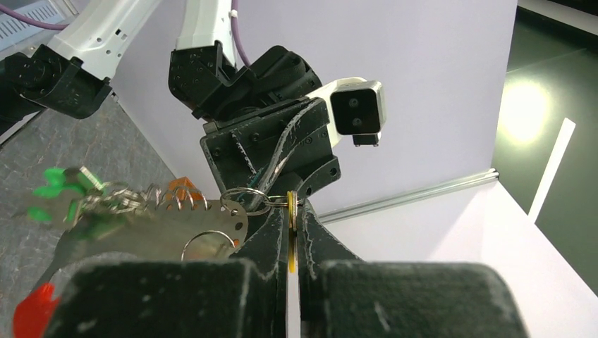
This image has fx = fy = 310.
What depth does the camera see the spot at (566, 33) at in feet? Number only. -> 5.6
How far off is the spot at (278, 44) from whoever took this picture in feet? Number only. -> 2.3
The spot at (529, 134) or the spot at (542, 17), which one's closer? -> spot at (542, 17)
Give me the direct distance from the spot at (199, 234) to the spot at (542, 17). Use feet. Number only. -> 8.1
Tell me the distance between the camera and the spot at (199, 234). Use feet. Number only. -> 0.5
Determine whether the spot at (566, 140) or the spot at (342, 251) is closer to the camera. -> spot at (342, 251)
